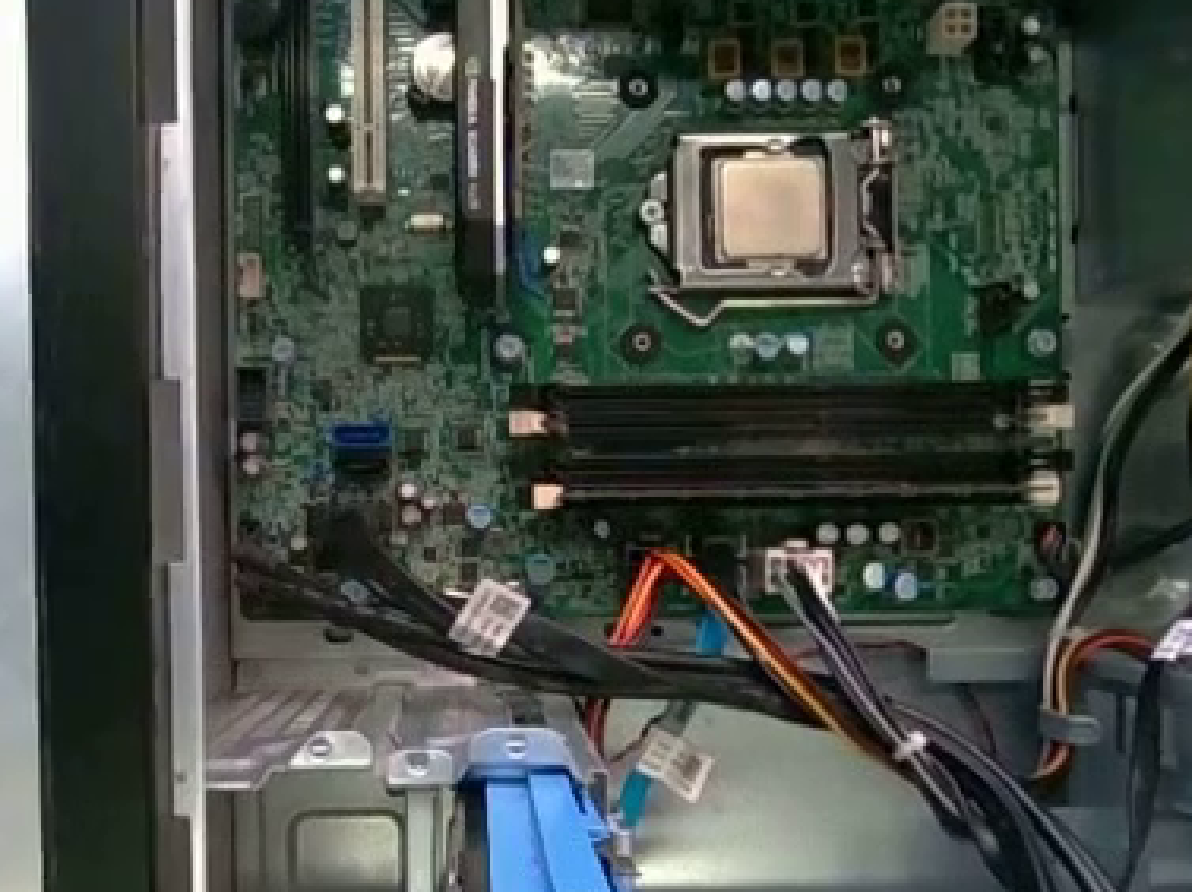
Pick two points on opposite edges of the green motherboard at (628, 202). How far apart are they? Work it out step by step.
Physical size ≈ 24.3 cm
Edge pixels: (232, 202), (1060, 202)
Size in pixels = 1060 - 232 = 828 px
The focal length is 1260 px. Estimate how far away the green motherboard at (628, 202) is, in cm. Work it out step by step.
Depth = focal length × physical size / size in pixels = 1260 × 24.3 / 828 = 37.0 cm
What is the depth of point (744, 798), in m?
0.39
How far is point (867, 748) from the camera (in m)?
0.32
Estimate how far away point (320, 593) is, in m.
0.32
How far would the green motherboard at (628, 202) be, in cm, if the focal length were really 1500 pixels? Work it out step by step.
Depth = focal length × physical size / size in pixels = 1500 × 24.3 / 828 = 44.0 cm
